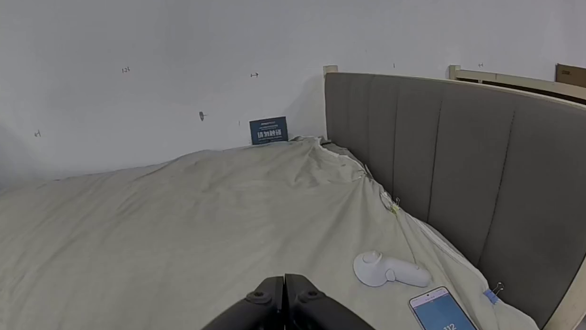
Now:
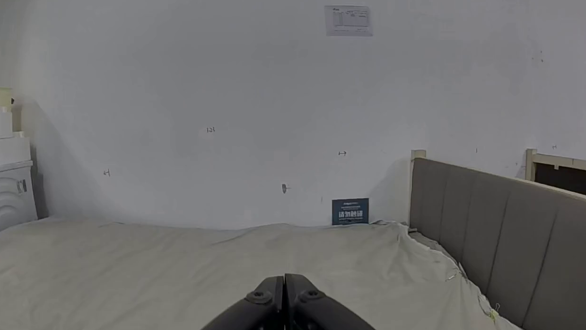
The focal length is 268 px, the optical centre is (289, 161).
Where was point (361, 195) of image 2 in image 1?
[277, 114]
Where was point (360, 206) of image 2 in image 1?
[277, 125]
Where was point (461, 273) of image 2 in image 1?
[366, 174]
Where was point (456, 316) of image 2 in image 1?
[356, 211]
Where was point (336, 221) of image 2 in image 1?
[256, 141]
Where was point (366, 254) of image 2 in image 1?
[277, 165]
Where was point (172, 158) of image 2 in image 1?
[93, 104]
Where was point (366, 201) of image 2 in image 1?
[283, 119]
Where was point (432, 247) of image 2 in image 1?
[341, 153]
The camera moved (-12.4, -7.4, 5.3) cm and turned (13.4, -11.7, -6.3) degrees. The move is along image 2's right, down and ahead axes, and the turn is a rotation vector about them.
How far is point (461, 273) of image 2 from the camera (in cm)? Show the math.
Match in image 1: (366, 174)
Lens distortion: too large to triangulate
Estimated depth ≈ 59.1 cm
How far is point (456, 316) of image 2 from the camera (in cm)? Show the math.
Match in image 1: (356, 211)
Lens distortion: too large to triangulate
Estimated depth ≈ 45.2 cm
